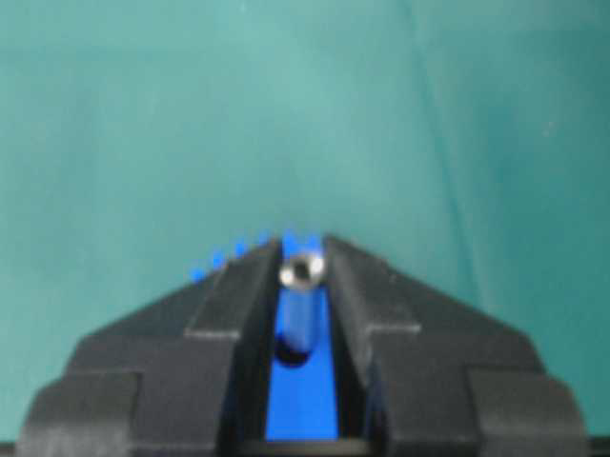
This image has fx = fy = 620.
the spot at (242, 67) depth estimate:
249 millimetres.
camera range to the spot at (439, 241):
218 millimetres.
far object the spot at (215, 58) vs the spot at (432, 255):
The spot at (215, 58).
